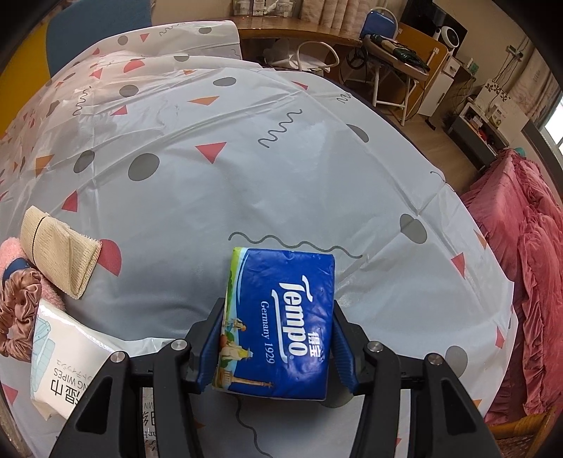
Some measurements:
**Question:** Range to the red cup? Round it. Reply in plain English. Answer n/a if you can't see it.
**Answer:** n/a

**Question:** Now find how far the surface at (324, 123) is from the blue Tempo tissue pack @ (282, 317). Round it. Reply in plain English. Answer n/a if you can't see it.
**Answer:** It's about 20 centimetres.

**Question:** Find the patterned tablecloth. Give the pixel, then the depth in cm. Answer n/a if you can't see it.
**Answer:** (246, 159), 17 centimetres

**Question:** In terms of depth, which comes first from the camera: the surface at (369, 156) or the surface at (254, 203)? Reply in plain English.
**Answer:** Looks like the surface at (254, 203).

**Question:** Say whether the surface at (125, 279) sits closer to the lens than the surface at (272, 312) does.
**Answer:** no

